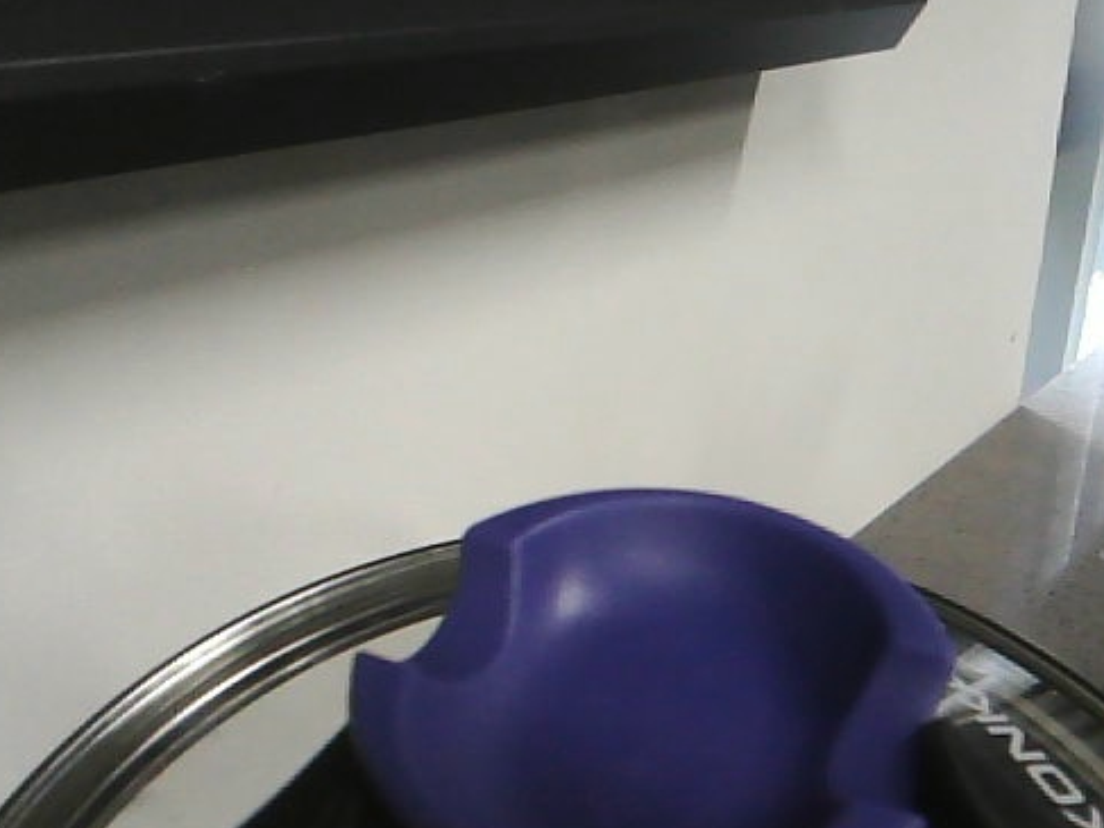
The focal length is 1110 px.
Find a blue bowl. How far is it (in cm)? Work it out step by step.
Location: (654, 720)
Endpoints: (356, 661), (911, 760)
Apparent size = √((911 - 356)² + (760 - 661)²) = 564 px
Actual size ≈ 5.5 cm
Distance = focal length × actual size / apparent size = 1110 × 5.5 / 564 = 10.8 cm
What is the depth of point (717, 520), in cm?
13.6
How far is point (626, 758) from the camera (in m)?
0.115
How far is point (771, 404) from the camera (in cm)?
57.2
